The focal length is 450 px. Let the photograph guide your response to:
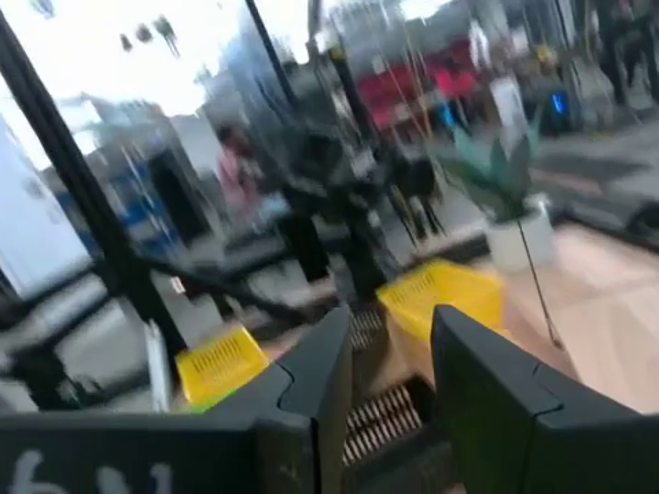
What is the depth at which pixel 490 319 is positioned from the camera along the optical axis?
55.9 cm

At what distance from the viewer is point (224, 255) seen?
4.189 ft

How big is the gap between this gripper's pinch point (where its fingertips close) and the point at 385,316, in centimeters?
58.1

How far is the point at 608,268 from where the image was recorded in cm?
60.5

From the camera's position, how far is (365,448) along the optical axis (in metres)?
0.445

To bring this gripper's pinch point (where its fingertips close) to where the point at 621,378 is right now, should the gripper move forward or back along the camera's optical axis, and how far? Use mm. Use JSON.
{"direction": "forward", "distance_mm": 233}

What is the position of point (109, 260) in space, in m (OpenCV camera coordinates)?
(-0.355, 0.021, 0.730)

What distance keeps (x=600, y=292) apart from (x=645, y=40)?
418.9 cm

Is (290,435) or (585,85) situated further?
(585,85)

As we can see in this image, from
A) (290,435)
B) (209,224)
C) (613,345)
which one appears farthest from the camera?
(209,224)

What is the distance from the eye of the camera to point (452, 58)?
3456 mm

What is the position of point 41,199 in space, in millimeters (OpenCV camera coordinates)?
(-1777, -293, 2809)

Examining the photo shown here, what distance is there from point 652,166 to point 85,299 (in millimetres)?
3166

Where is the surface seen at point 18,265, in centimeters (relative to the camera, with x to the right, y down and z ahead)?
(-188.3, 11.3, 275.5)

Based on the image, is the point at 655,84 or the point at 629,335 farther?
the point at 655,84

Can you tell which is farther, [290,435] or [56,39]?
[56,39]

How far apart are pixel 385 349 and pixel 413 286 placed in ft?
0.408

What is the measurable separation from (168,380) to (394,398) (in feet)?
1.486

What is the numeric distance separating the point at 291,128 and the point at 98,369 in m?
0.635

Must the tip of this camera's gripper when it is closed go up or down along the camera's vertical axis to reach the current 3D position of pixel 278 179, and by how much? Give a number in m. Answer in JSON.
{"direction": "up", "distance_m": 0.112}

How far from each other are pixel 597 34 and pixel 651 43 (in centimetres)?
47.4

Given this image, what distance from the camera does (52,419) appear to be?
1.42 inches

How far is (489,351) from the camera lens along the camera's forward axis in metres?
0.077

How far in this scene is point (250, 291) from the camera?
80.5 cm

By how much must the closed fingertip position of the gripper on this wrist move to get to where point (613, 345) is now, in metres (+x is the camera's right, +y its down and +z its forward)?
(0.234, 0.067, 0.268)

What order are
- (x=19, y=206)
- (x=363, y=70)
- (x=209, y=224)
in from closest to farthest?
(x=209, y=224) < (x=19, y=206) < (x=363, y=70)

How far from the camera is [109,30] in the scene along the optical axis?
9.452 ft
